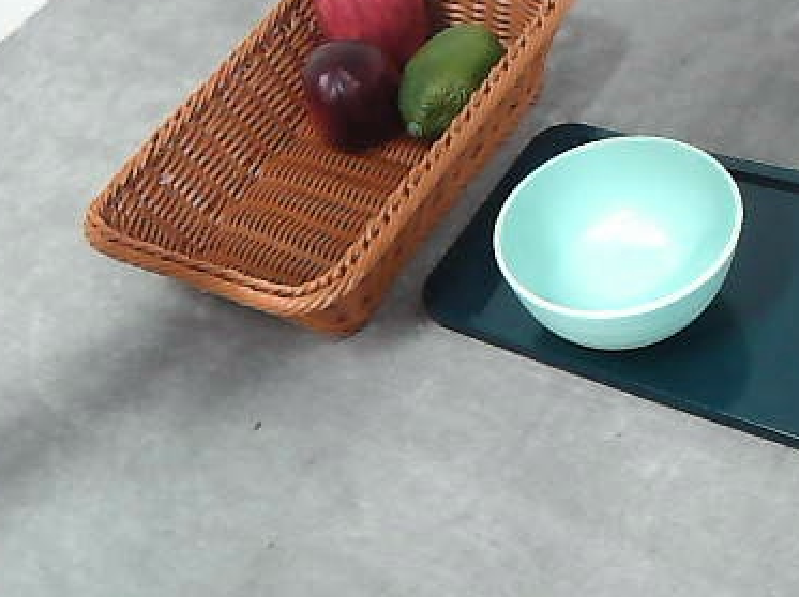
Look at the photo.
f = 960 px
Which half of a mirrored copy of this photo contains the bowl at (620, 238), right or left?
Left.
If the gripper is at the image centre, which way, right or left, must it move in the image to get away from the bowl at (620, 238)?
Left.
